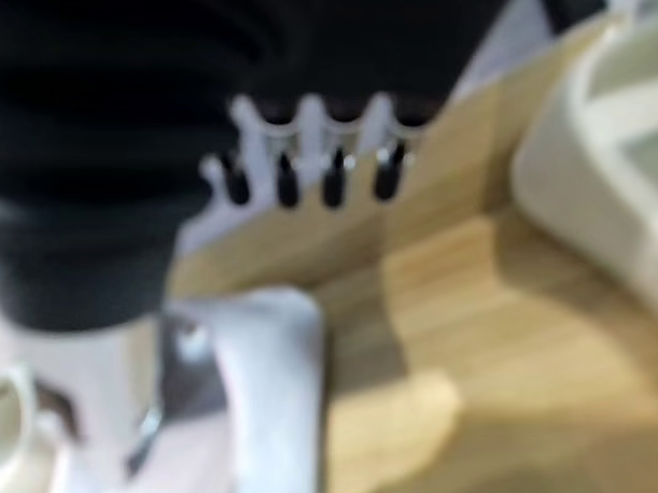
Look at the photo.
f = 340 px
1. If you stretched a string from the spot at pixel (x=127, y=385) straight to the spot at pixel (x=628, y=126), how long would it be (centimeters)?
27.1 centimetres.
2. What's the depth of the spot at pixel (x=604, y=227) in this frame (centimeters)?
14.8 centimetres.
3. the depth at the spot at pixel (x=590, y=89) (centimeters)?
18.0 centimetres.
